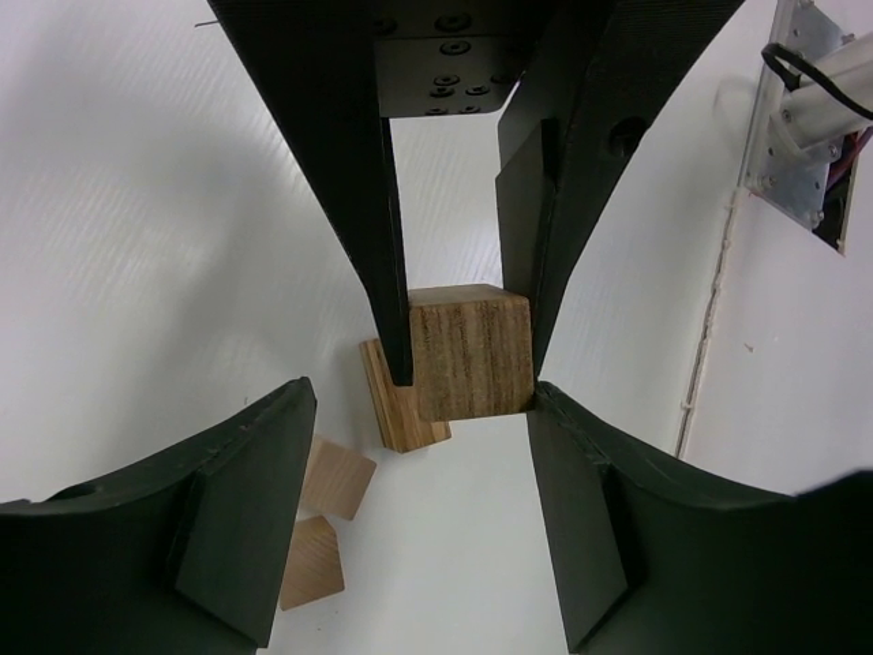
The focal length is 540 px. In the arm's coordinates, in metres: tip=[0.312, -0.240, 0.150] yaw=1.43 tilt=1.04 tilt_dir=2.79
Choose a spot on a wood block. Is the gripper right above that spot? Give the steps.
Wood block: pixel (471, 330)
Where the gripper would land: (417, 394)
Gap right in the picture ≈ 0.007 m
Gap up in the picture ≈ 0.015 m
Picture right, in the arm's axes = (cos(yaw), sin(yaw)) = (cos(1.43), sin(1.43)) = (0.140, 0.990)
Picture up, in the arm's axes = (-sin(yaw), cos(yaw)) = (-0.990, 0.140)
Move = gap right × picture right + gap up × picture up = 0.007 × (0.140, 0.990) + 0.015 × (-0.990, 0.140) = (-0.014, 0.009) m
Goal = tip + move = (0.312, -0.240) + (-0.014, 0.009) = (0.298, -0.231) m
Length of the move = √((-0.014)² + 0.009²) = 0.017 m
Lined up (within 0.02 m)? 0.017 < 0.02, so yes
